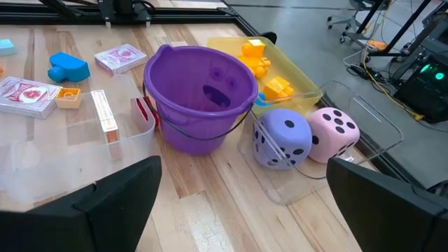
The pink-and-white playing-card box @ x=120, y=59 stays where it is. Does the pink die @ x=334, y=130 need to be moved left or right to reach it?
left
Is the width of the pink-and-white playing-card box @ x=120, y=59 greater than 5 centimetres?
yes
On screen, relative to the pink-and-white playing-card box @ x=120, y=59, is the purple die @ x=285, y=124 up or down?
down
